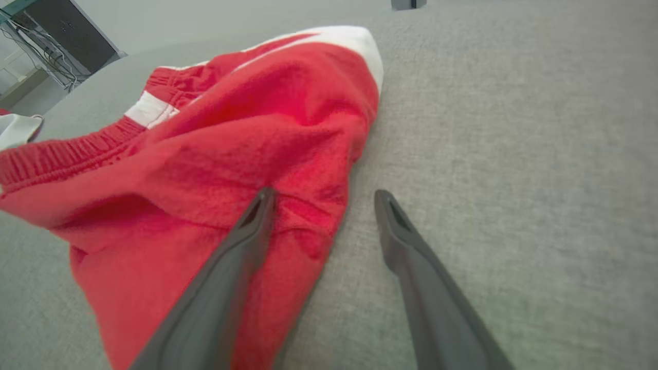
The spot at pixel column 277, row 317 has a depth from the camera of 86 millimetres.
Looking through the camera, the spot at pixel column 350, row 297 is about 88 millimetres away.
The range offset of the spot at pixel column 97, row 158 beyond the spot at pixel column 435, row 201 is 23 millimetres.
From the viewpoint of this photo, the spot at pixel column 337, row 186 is 100 millimetres away.
